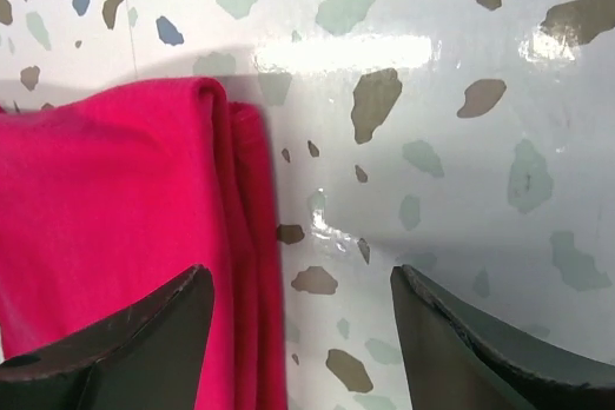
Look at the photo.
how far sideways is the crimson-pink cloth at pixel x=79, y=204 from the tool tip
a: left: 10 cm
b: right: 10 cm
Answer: a
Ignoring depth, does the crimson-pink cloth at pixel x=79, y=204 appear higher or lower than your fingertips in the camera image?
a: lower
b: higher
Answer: b
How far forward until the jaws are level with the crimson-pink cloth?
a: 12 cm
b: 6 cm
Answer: b
